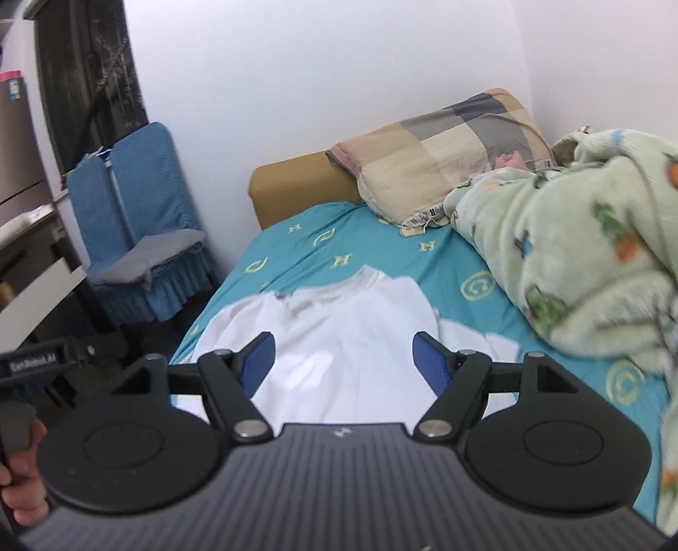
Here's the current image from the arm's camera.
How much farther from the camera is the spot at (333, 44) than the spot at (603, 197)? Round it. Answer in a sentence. Seen from the camera, the spot at (333, 44) lies further off than the spot at (603, 197) by about 63cm.
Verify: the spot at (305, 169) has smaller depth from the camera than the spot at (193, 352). nope
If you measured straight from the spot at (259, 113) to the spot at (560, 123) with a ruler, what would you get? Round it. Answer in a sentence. The estimated distance from the spot at (560, 123) to the spot at (259, 113) is 109cm.
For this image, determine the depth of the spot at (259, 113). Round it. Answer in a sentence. Looking through the camera, the spot at (259, 113) is about 106cm away.
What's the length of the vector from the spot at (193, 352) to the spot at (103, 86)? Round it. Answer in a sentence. The distance from the spot at (193, 352) to the spot at (103, 86) is 154cm.
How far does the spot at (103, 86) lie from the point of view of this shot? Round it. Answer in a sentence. The spot at (103, 86) is at a depth of 107cm.
